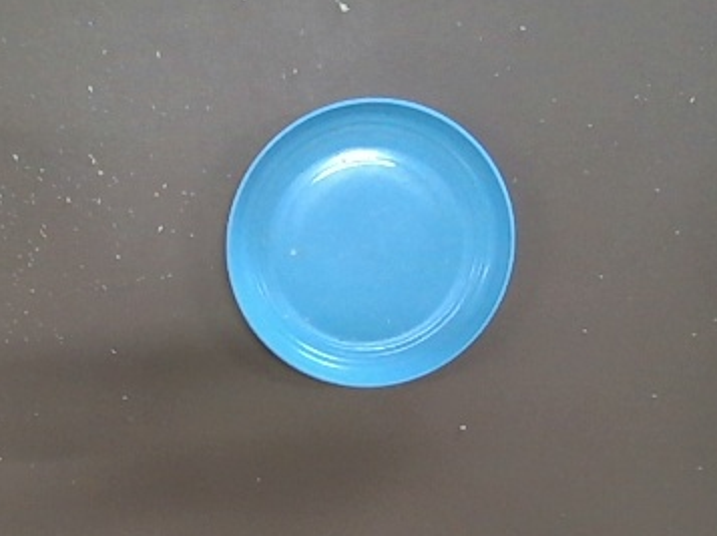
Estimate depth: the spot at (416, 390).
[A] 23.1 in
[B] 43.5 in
[A] 23.1 in
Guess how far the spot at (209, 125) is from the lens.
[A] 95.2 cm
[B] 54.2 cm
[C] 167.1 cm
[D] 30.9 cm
[B] 54.2 cm
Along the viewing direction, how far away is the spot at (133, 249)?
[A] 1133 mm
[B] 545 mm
[B] 545 mm
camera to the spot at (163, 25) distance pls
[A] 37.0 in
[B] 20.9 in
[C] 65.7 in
[B] 20.9 in
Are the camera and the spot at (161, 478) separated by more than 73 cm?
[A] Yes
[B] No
[B] No
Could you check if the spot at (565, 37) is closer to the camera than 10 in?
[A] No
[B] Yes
[A] No
